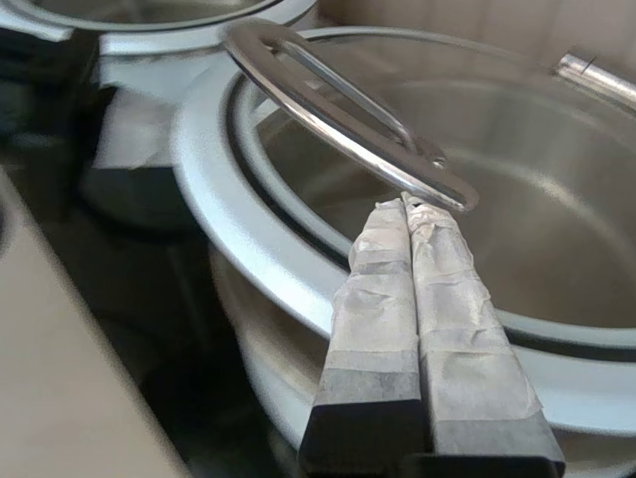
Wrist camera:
distance camera pixel (146, 249)
Measure in centimeters. Leave out the unit.
Answer: 41.3
Is pixel (49, 159) farther from the camera than pixel (100, 9)?
Answer: no
Is pixel (249, 175) further back in the scene than pixel (37, 403)?
Answer: no
Distance from pixel (100, 9) to pixel (527, 356)? Measure in centimeters. Leave out the unit.
Answer: 63.0
distance from camera to pixel (177, 12)? Measure in centimeters. Leave out the unit.
Answer: 62.2
How far is pixel (527, 356) from me, looking through this camera? Measure in centimeters. Leave out the unit.
Answer: 15.4
If you stretched a string from pixel (146, 249) straight to pixel (37, 403), how long would it be? Measure in centimeters. Leave out the unit.
Answer: 13.5
